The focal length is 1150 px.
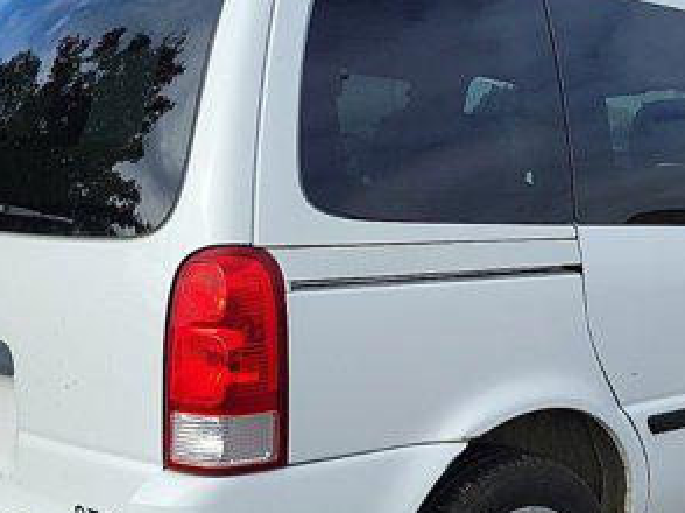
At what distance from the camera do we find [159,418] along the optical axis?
2.11 meters

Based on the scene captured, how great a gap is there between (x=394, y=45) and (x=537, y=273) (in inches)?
22.5

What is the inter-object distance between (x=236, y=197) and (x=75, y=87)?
0.58 m

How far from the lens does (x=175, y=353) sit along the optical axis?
211cm

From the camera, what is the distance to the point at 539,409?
2.46 metres

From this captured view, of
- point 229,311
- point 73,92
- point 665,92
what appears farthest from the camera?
point 665,92

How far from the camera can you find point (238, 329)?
2082mm

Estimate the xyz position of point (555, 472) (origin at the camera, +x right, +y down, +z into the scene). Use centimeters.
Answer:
(47, 48, 249)

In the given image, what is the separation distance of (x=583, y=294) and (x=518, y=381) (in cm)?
28

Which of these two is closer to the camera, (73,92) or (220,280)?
(220,280)

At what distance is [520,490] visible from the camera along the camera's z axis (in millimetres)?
2417

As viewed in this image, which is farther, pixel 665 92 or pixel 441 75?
pixel 665 92

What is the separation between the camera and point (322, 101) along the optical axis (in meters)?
2.29

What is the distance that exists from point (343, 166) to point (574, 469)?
1004 millimetres

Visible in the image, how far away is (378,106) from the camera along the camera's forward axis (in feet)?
7.82

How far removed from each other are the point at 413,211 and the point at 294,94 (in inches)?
13.0

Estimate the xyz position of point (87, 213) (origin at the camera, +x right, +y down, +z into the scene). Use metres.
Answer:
(-0.49, -0.08, 2.30)

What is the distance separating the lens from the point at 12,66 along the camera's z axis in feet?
8.93

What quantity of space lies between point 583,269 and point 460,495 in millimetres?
608

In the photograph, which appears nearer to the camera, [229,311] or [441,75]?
[229,311]

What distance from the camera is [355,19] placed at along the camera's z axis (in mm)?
2409

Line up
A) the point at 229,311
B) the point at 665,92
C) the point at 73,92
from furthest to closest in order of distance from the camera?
the point at 665,92, the point at 73,92, the point at 229,311

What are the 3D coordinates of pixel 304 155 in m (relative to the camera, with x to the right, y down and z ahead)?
(-0.07, -0.19, 2.22)
